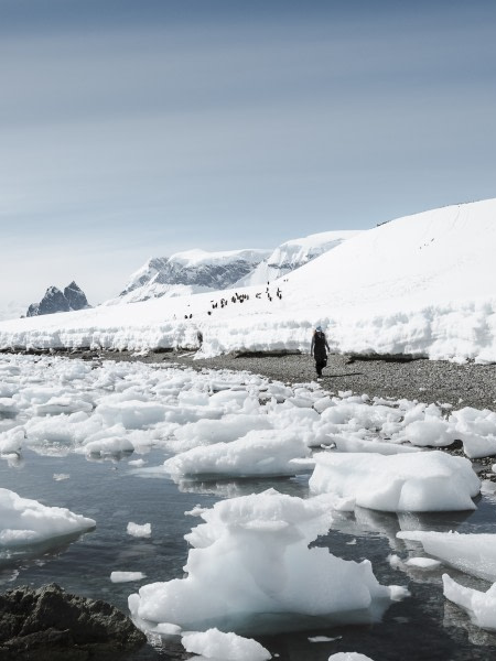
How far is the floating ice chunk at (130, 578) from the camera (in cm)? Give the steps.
Opposite edges: (109, 577), (146, 577)
Real size ≈ 23.4 cm
Apparent size = 146 − 109 = 37 px
Focal length ≈ 680 px
Distance = focal length × real size / apparent size = 680 × 23.4 / 37 = 430.1 cm
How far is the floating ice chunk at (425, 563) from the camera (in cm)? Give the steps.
Opposite edges: (405, 562), (441, 565)
Real size ≈ 23.8 cm
Apparent size = √((441 − 405)² + (565 − 562)²) = 36 px
Distance = focal length × real size / apparent size = 680 × 23.8 / 36 = 449.6 cm
